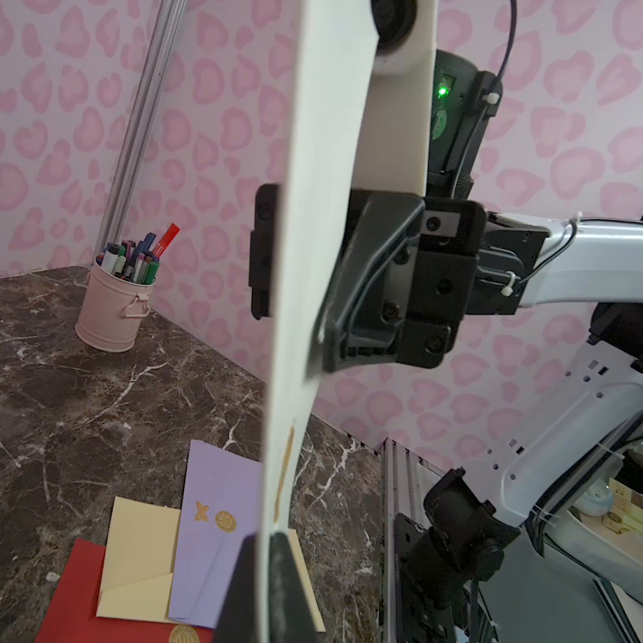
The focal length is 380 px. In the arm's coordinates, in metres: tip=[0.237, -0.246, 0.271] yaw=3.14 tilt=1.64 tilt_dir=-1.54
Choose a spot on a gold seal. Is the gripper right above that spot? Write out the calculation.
Gold seal: pixel (226, 522)
Spot straight below the gripper: (266, 554)
Offset right in the image ≈ 0.072 m (as if seen from straight overhead; perspective puts the point's pixel left of the landing spot)
Offset up in the image ≈ 0.255 m
Image right, in the arm's axes = (cos(yaw), sin(yaw)) = (cos(3.14), sin(3.14)) = (-1.000, 0.002)
Image up, in the arm's axes = (-sin(yaw), cos(yaw)) = (-0.002, -1.000)
Move = offset right * image right + offset up * image up = 0.072 * (-1.000, 0.002) + 0.255 * (-0.002, -1.000) = (-0.073, -0.255) m
New position = tip + move = (0.237, -0.246) + (-0.073, -0.255) = (0.164, -0.501) m
Distance to move = sqrt((-0.073)^2 + (-0.255)^2) = 0.265 m
Lined up (within 0.02 m)? 0.265 >= 0.02, so no
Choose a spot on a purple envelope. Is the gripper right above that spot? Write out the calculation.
Purple envelope: pixel (222, 489)
Spot straight below the gripper: (266, 554)
Offset right in the image ≈ 0.062 m (as if seen from straight overhead; perspective puts the point's pixel left of the landing spot)
Offset up in the image ≈ 0.297 m
Image right, in the arm's axes = (cos(yaw), sin(yaw)) = (cos(3.14), sin(3.14)) = (-1.000, 0.002)
Image up, in the arm's axes = (-sin(yaw), cos(yaw)) = (-0.002, -1.000)
Move = offset right * image right + offset up * image up = 0.062 * (-1.000, 0.002) + 0.297 * (-0.002, -1.000) = (-0.063, -0.297) m
New position = tip + move = (0.237, -0.246) + (-0.063, -0.297) = (0.174, -0.543) m
Distance to move = sqrt((-0.063)^2 + (-0.297)^2) = 0.304 m
Lined up (within 0.02 m)? 0.304 >= 0.02, so no
